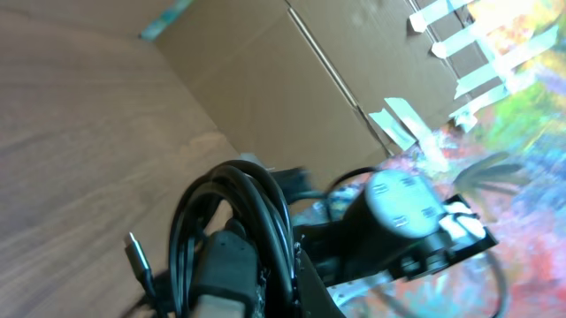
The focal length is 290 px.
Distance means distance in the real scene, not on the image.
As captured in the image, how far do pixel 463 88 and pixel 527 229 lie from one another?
0.575m

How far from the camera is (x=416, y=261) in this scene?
0.917 ft

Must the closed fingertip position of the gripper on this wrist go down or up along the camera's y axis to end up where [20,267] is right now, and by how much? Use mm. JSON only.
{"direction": "down", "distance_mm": 90}

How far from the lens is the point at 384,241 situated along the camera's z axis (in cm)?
21.6

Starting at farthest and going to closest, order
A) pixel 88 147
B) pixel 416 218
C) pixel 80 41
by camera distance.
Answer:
pixel 80 41 → pixel 88 147 → pixel 416 218

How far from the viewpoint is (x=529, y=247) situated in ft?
3.432

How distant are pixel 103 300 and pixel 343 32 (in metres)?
0.908

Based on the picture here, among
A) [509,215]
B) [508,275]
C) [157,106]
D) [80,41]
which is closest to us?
[80,41]

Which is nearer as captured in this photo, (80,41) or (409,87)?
(80,41)

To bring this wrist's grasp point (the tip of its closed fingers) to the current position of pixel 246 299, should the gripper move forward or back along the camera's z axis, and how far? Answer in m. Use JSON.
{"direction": "back", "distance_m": 0.035}

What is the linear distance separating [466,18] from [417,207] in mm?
925

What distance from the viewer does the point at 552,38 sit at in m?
0.860

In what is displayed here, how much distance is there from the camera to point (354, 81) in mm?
950

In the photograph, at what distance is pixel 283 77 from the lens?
3.178ft

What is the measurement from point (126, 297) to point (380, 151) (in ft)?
2.795

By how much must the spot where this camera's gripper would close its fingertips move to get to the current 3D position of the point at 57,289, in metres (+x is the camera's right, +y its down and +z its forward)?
(-0.273, 0.124, 0.249)

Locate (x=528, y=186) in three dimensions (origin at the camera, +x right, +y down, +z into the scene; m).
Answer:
(0.847, 0.095, 0.985)

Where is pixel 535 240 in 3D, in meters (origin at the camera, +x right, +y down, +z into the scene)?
(0.916, 0.296, 1.036)

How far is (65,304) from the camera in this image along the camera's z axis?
0.342 m

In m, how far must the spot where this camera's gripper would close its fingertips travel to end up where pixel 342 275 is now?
0.184

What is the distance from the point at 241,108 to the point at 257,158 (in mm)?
190

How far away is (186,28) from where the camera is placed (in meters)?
0.964

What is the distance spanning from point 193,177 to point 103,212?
10.98 inches

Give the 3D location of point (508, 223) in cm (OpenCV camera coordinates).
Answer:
(81.2, 23.4, 103.0)

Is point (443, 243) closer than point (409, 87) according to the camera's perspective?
Yes

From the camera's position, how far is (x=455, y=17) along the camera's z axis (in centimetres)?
87.0

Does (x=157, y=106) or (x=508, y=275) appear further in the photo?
(x=508, y=275)
